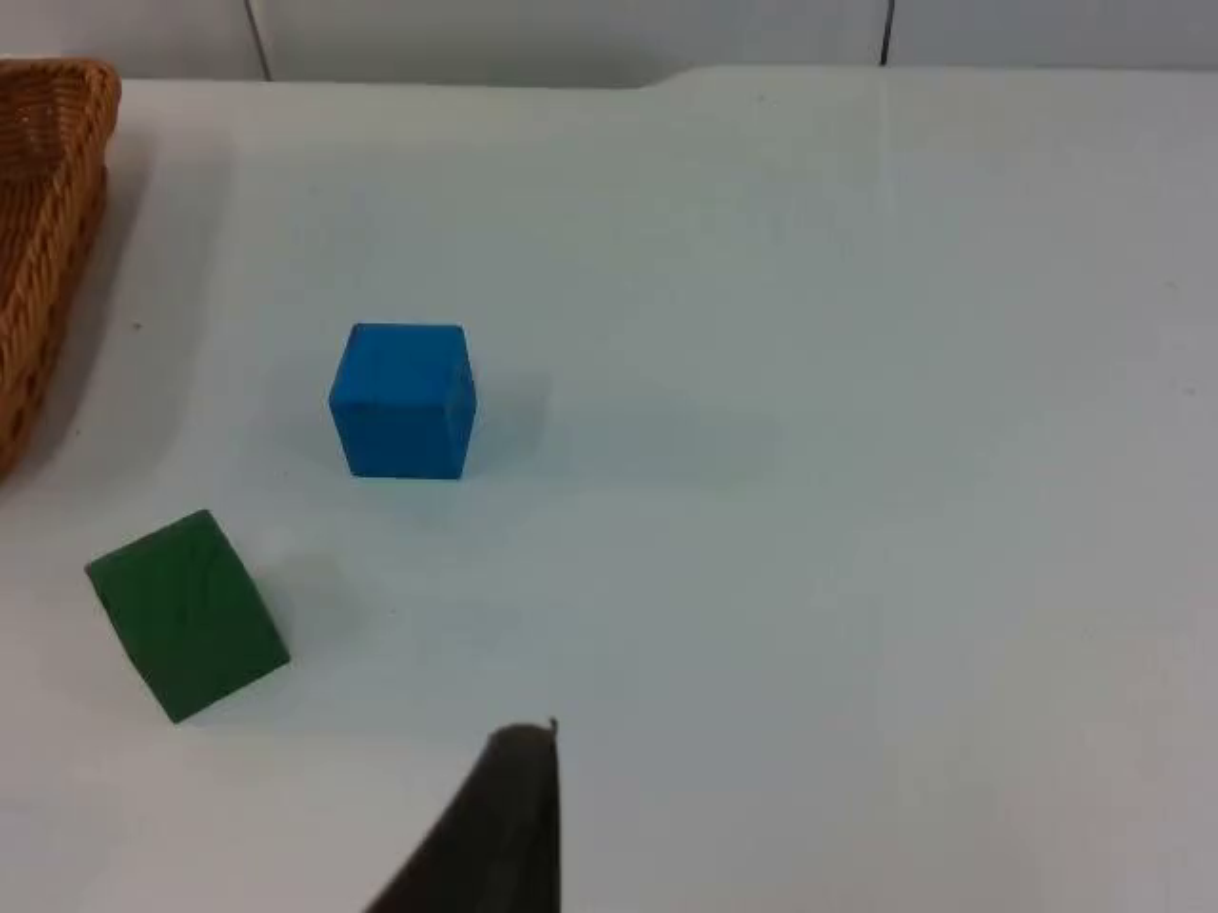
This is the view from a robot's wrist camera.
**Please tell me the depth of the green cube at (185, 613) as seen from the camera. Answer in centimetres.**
Approximately 42.0 cm.

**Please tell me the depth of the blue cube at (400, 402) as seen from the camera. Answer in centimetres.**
Approximately 48.2 cm.

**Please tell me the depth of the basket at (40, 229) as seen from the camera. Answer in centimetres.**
Approximately 54.1 cm.

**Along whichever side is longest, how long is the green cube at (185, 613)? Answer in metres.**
Approximately 0.068 m.

